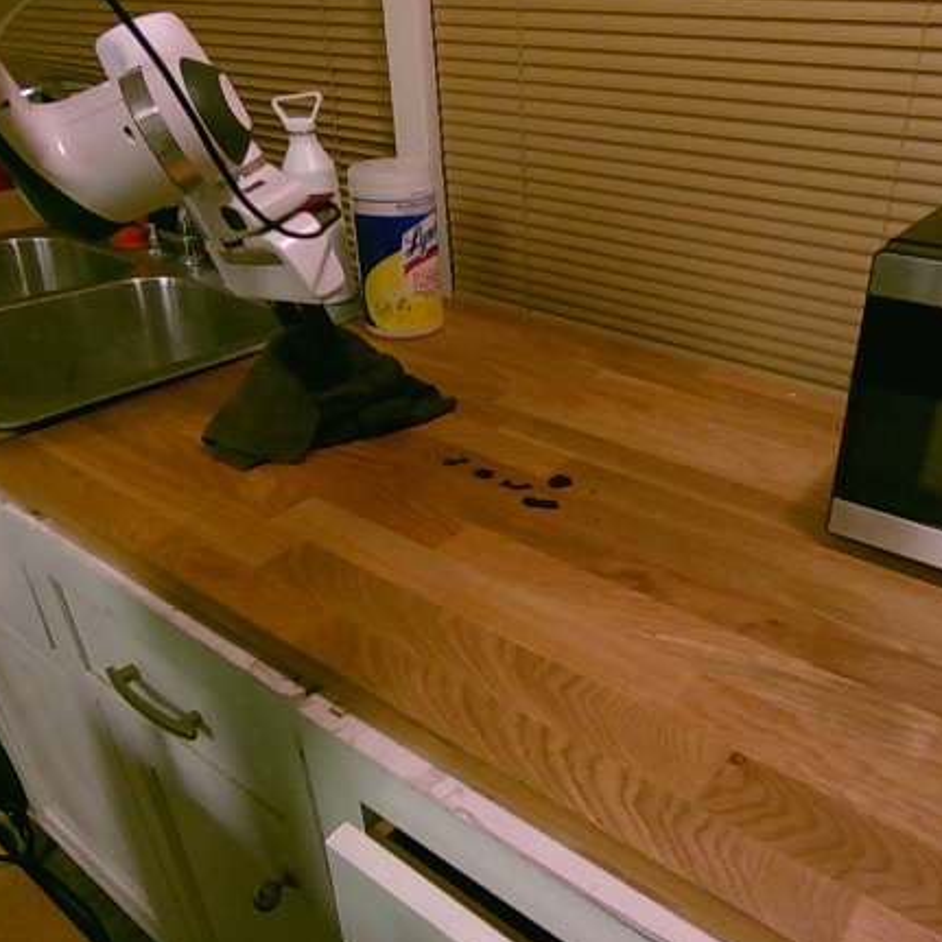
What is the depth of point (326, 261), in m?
0.778
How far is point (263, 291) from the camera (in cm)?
85.5
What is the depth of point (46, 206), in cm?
65.2
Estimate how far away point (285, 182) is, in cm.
76.4
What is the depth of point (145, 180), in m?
0.667
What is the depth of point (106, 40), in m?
0.698
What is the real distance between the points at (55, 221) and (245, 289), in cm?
22.9
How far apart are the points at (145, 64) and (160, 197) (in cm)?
9.6
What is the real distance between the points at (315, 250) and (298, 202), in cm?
4.3
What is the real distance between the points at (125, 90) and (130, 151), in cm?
4.4
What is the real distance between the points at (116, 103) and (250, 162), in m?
0.137
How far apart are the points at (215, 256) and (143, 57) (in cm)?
23.7
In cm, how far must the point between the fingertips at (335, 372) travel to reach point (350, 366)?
3.0
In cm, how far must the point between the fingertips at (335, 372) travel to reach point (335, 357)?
4.0
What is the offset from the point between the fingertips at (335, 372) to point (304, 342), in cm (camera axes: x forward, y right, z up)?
-1.0, -2.9, 3.1
